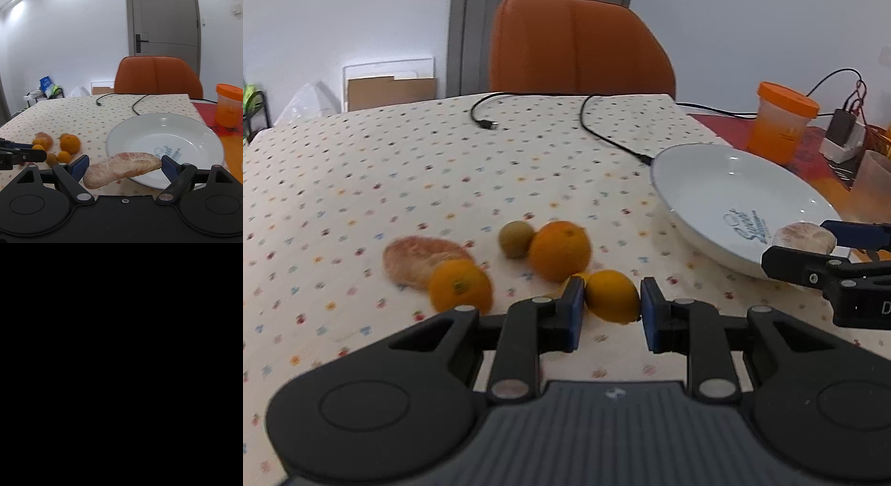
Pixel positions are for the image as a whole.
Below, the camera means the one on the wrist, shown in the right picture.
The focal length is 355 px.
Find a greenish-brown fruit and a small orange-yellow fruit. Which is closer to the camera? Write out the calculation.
Greenish-brown fruit: pixel (517, 238), depth ≈ 24.0 cm
Small orange-yellow fruit: pixel (613, 295), depth ≈ 14.3 cm
Comparison: 14.3 < 24.0
Closer: small orange-yellow fruit
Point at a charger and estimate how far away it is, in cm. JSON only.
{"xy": [842, 134], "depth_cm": 58.0}
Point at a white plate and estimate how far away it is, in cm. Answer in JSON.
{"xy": [694, 174], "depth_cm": 36.8}
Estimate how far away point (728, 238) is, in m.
0.308
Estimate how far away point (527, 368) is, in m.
0.067
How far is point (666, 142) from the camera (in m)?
0.474
